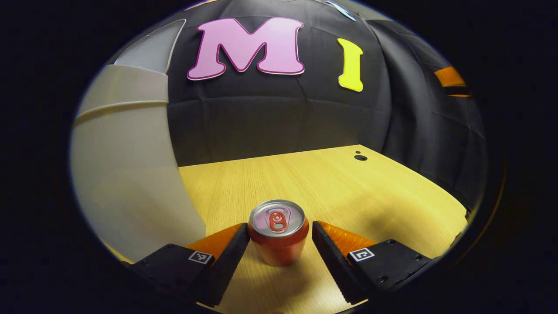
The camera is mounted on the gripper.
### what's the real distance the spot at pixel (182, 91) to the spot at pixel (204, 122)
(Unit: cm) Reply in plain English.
Straight-line distance, the spot at pixel (182, 91) to the spot at pixel (204, 122): 14.7 cm.

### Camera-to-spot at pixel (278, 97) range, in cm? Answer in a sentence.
From where the picture was taken, the spot at pixel (278, 97) is about 40.5 cm away.

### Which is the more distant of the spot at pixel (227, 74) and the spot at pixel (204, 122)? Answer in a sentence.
Of the spot at pixel (227, 74) and the spot at pixel (204, 122), the camera is farther from the spot at pixel (204, 122).

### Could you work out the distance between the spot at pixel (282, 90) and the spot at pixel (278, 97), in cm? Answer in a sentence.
Taking depth into account, the spot at pixel (282, 90) and the spot at pixel (278, 97) are 2.8 cm apart.

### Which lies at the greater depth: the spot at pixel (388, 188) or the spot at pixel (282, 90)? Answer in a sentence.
Comparing the spot at pixel (282, 90) and the spot at pixel (388, 188), the more distant object is the spot at pixel (282, 90).

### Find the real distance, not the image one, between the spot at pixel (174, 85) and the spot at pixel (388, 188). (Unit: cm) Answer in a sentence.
Going straight from the spot at pixel (174, 85) to the spot at pixel (388, 188) covers 73.5 cm.

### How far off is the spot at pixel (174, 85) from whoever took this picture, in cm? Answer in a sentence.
From the lens, the spot at pixel (174, 85) is about 27.2 cm away.

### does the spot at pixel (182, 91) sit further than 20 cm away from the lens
yes

